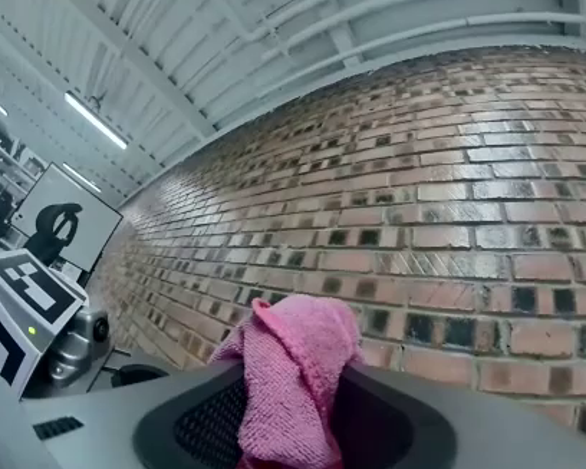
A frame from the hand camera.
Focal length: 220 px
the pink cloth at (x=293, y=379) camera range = 0.077 metres
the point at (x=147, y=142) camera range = 3.004 metres
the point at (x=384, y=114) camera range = 0.735 metres
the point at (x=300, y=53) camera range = 1.484 metres
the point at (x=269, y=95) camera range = 1.558 metres
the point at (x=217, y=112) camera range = 2.253 metres
